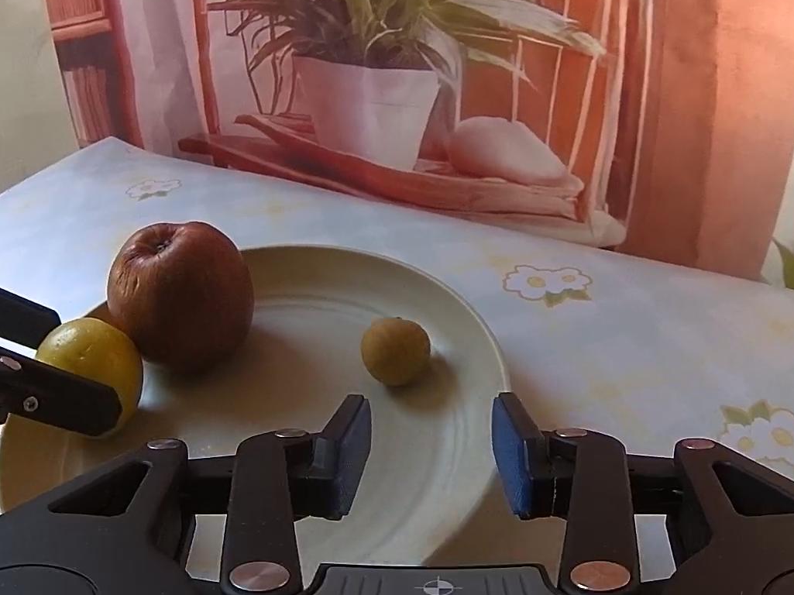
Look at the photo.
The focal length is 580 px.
On the screen, to get to the yellow-green round fruit at pixel (85, 346), which vertical direction does the cream plate at pixel (429, 466) need to take?
up
Moving the yellow-green round fruit at pixel (85, 346) toward the small brownish-yellow fruit at pixel (395, 350): is that a move to the left or to the right in this view?
right
one word, left or right: which side of the cream plate at pixel (429, 466) is the yellow-green round fruit at pixel (85, 346) on in the picture?
left
Is the small brownish-yellow fruit at pixel (395, 350) less than 6 cm wide?
yes
The small brownish-yellow fruit at pixel (395, 350) is the goal: which vertical direction on screen gets the cream plate at pixel (429, 466) there?
up
